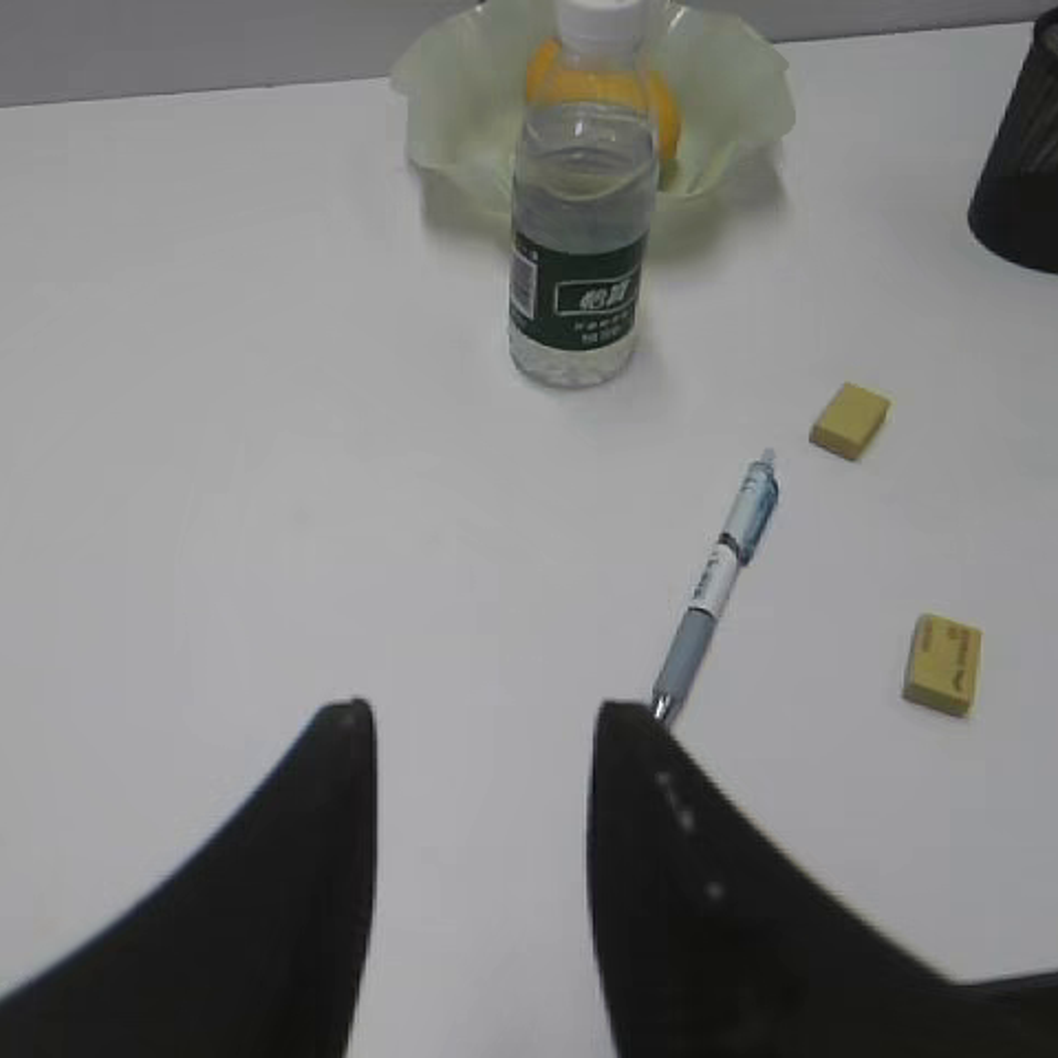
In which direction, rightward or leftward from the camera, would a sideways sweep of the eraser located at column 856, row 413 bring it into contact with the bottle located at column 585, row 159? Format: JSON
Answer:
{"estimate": "leftward"}
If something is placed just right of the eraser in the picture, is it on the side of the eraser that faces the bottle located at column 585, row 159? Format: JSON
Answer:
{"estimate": "no"}
